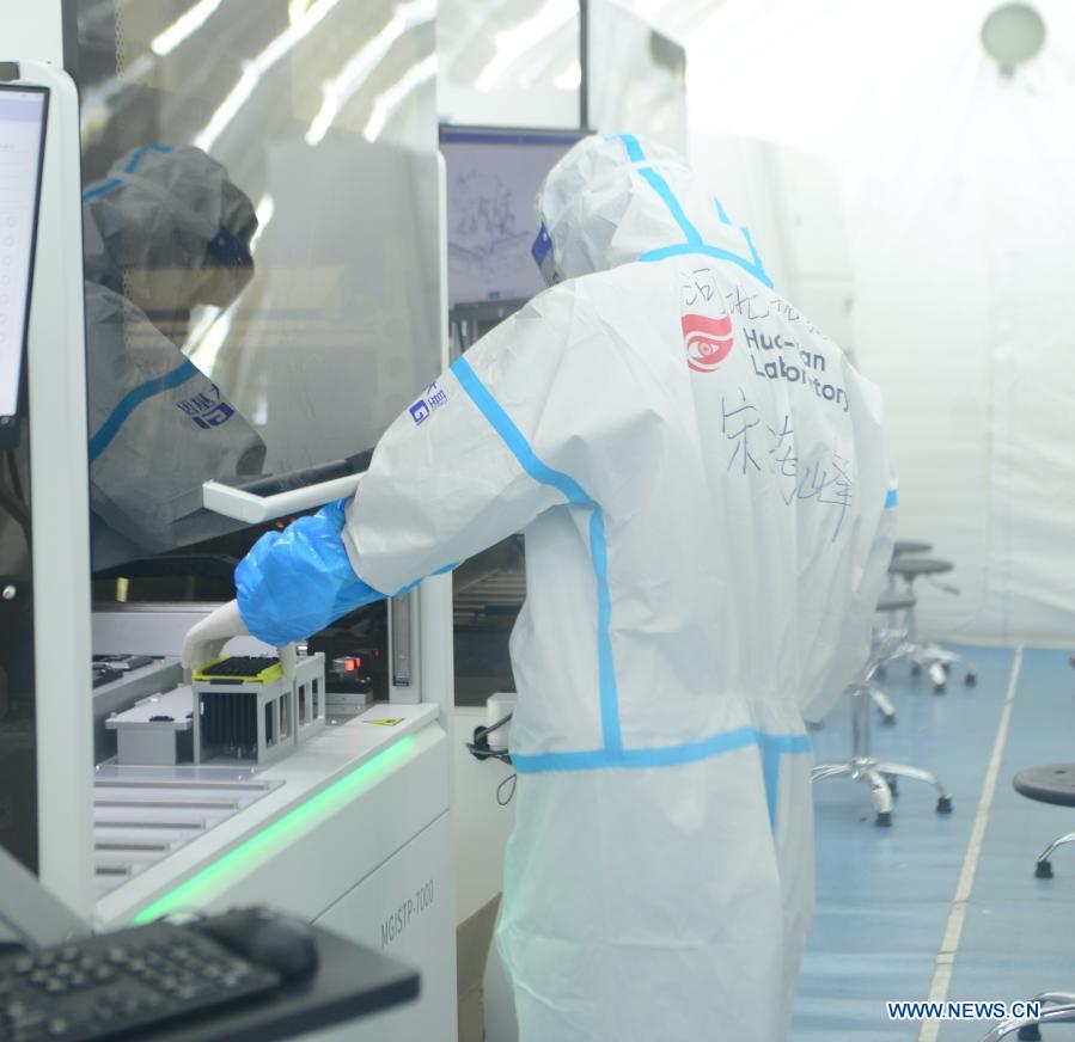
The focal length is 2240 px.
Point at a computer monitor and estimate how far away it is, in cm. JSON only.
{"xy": [495, 208], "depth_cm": 427.5}
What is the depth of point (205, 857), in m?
2.149
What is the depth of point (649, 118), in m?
5.292
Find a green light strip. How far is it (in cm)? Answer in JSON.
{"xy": [269, 838], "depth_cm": 230.1}
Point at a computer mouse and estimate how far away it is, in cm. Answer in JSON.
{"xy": [267, 941], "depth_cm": 171.0}
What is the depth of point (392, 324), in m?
2.913
